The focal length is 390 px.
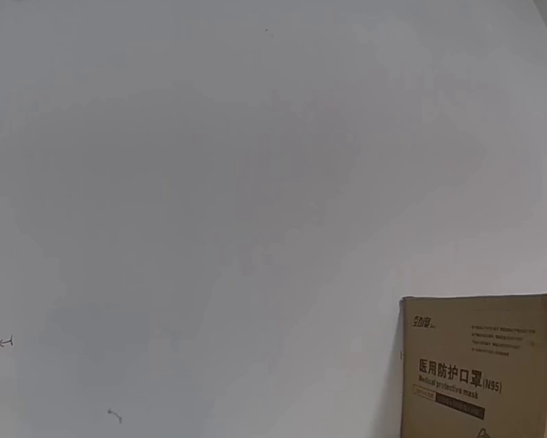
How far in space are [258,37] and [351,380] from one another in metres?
1.203

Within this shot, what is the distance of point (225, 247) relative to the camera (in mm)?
1129

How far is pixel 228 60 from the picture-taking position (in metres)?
1.278

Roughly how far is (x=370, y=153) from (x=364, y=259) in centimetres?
36.5

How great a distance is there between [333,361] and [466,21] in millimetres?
1699

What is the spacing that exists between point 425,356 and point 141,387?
855 millimetres

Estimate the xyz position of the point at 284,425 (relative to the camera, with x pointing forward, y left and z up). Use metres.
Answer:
(1.054, -0.053, -0.611)

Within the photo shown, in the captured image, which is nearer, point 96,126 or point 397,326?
point 96,126

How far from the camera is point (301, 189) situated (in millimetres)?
1230

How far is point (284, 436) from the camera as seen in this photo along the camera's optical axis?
1.045 meters

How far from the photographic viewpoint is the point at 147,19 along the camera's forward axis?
4.099ft

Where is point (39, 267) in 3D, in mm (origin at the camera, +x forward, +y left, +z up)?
(977, 674, -117)

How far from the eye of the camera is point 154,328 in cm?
102.4

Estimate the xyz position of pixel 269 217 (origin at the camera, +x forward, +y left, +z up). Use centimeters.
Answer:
(118.4, 1.1, 0.6)

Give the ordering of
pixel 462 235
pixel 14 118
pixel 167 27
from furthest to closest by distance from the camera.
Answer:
pixel 462 235 > pixel 167 27 > pixel 14 118

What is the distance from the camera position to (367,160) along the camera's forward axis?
51.86 inches

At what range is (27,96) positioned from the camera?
3.557 feet

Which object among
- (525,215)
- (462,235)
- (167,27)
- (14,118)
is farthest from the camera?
(525,215)

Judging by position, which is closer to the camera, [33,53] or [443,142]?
[33,53]

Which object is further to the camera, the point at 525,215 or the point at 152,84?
the point at 525,215

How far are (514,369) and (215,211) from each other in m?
0.896

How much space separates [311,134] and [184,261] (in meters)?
0.588

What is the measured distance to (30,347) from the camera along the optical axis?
0.917 metres
